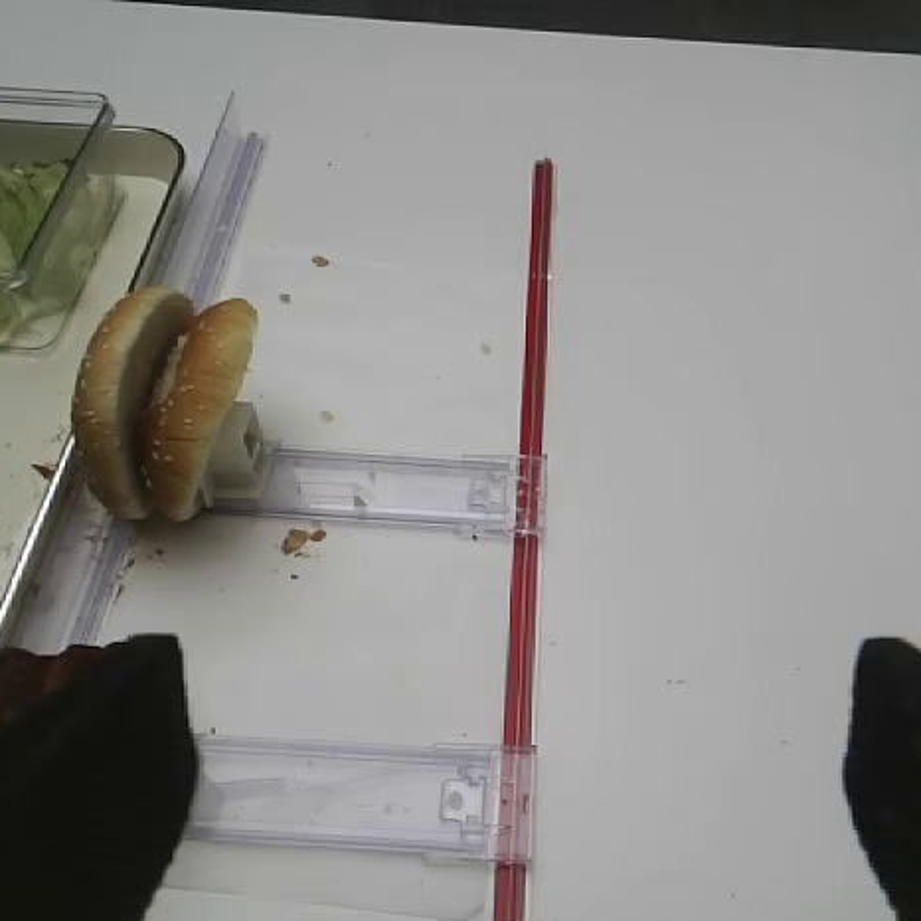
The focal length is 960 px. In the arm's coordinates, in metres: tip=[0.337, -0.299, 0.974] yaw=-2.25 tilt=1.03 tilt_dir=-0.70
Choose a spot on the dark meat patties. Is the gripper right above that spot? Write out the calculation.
Dark meat patties: pixel (2, 700)
Going straight down, the gripper lands: below the image
Gap right in the image ≈ -0.148 m
Gap up in the image ≈ 0.068 m
Image right, in the arm's axes = (cos(yaw), sin(yaw)) = (cos(-2.25), sin(-2.25)) = (-0.628, -0.778)
Image up, in the arm's axes = (-sin(yaw), cos(yaw)) = (0.778, -0.628)
Move = gap right · image right + gap up · image up = -0.148 · (-0.628, -0.778) + 0.068 · (0.778, -0.628) = (0.146, 0.072) m
Target = tip + move = (0.337, -0.299) + (0.146, 0.072) = (0.483, -0.227) m
Distance to move = √(0.146² + 0.072²) = 0.163 m
Lined up (within 0.02 m)? 0.163 ≥ 0.02, so no
